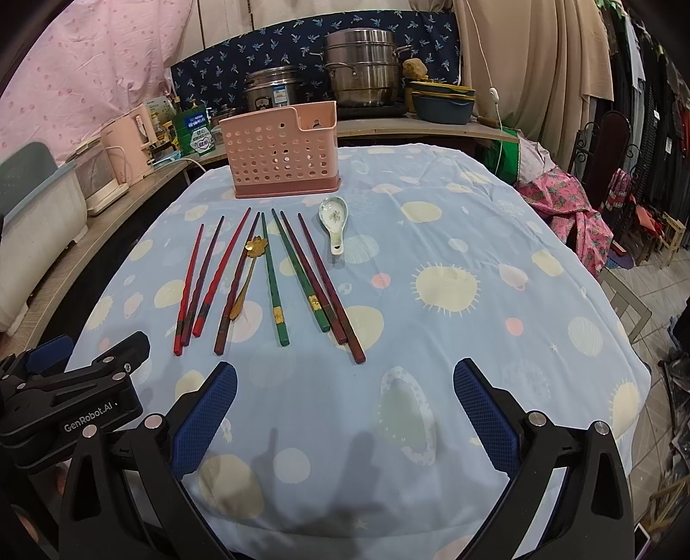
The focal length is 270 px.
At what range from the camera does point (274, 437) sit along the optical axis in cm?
15.5

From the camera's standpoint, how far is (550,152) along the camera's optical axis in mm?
892

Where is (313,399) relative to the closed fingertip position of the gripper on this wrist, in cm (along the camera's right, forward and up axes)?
(-2.5, 4.6, -4.0)

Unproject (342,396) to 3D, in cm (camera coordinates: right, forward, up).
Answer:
(-0.3, 17.5, -7.4)

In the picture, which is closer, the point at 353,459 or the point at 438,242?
the point at 353,459

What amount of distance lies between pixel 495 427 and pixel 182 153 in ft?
3.330

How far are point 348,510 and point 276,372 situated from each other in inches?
4.48

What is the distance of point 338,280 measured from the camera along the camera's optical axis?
25.8 cm

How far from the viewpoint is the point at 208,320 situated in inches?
9.23

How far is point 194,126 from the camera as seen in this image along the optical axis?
64.4 centimetres

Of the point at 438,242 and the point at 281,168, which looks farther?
the point at 281,168

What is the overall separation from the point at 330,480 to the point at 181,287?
0.851 ft

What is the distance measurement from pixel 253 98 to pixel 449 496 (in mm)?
1187

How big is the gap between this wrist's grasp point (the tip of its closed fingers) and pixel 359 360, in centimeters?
6.6

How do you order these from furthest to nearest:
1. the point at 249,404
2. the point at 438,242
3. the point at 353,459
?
the point at 438,242, the point at 249,404, the point at 353,459

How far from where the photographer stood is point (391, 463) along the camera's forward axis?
139 millimetres

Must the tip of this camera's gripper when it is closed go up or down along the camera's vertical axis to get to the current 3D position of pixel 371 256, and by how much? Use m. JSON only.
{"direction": "up", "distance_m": 0.071}

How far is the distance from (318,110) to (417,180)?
0.668ft

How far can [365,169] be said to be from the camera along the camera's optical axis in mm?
463

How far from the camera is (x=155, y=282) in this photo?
283 mm

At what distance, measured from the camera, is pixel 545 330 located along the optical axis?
192 millimetres

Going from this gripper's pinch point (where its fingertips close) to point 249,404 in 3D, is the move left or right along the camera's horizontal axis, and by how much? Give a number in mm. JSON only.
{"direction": "left", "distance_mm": 72}

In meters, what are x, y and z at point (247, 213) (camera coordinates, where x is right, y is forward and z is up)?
(-0.148, 0.370, 0.114)

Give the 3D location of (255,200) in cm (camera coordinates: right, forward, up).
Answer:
(-14.9, 40.4, 14.7)

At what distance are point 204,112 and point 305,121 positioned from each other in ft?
1.916

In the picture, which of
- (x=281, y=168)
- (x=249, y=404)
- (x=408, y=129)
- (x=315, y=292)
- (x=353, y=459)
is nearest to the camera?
(x=353, y=459)

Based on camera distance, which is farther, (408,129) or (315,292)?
(408,129)
